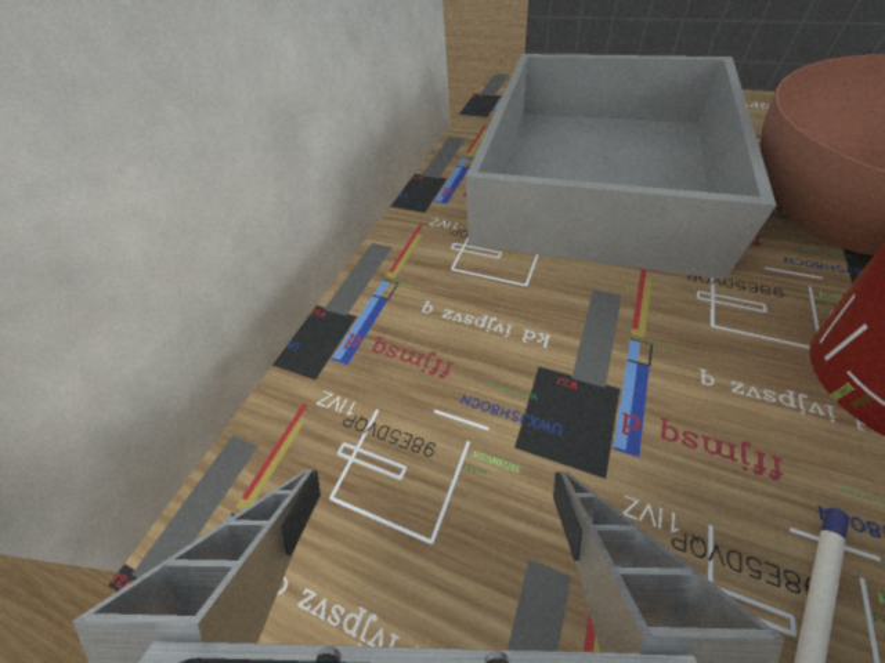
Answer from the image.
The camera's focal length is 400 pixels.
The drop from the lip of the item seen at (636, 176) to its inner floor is 5.3 cm.
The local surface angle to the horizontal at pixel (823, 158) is 87 deg.
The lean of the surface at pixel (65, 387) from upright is 0 deg.
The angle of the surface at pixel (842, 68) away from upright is 4 deg.
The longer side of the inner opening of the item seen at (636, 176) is 19.7 cm.
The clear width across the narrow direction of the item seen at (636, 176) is 16.6 cm.
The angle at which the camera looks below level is 53 deg.
